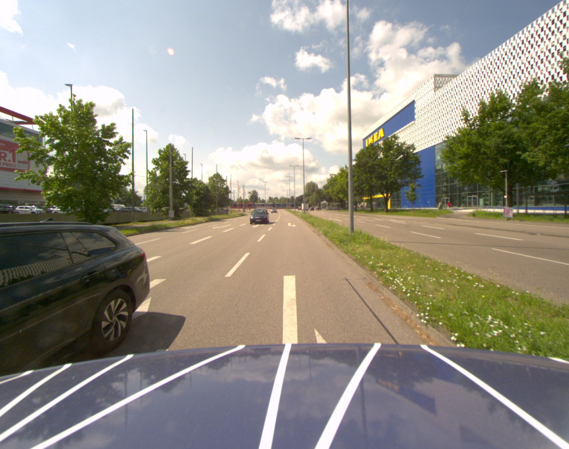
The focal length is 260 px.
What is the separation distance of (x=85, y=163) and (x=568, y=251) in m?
29.8

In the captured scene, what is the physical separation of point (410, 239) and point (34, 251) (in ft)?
42.2

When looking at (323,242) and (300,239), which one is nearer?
(323,242)

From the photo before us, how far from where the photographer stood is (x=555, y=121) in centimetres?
1782

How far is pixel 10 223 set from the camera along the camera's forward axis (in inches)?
793

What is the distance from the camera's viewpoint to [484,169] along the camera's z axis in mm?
27230

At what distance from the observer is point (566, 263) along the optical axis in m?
7.45

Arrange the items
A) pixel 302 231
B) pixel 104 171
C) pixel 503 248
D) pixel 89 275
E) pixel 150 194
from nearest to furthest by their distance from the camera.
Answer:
pixel 89 275 < pixel 503 248 < pixel 302 231 < pixel 104 171 < pixel 150 194

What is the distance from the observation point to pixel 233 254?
31.4 feet

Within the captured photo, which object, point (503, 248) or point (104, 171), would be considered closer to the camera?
point (503, 248)

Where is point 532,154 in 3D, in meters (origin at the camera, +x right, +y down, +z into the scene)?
(21.64, -6.12, 22.49)

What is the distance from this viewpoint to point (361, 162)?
54.1 metres

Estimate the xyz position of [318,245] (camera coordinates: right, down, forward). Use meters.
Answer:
(1.42, 0.86, 11.10)

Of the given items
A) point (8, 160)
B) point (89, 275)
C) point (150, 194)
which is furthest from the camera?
point (8, 160)

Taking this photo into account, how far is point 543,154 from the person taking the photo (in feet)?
77.3

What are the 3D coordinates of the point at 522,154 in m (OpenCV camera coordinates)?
(22.05, -6.49, 23.84)

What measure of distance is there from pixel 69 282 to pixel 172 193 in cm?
3330

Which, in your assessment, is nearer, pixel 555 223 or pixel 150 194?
pixel 555 223

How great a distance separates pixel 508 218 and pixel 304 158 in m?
25.9

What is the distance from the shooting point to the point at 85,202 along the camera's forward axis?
20076 millimetres

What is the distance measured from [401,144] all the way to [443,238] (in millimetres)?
41130

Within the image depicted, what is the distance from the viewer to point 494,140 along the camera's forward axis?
1044 inches

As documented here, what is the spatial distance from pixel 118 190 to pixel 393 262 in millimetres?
23042
